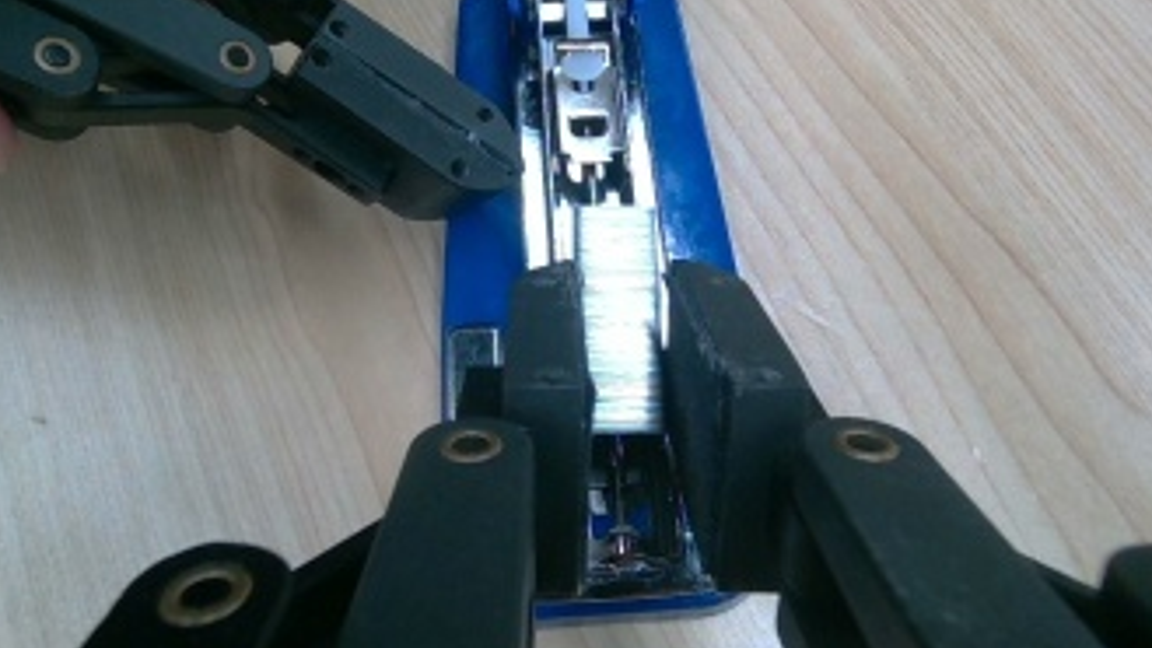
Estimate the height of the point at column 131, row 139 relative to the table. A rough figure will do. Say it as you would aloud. Zero inches.
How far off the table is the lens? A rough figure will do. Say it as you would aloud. Six inches.
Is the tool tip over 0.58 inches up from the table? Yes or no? Yes.
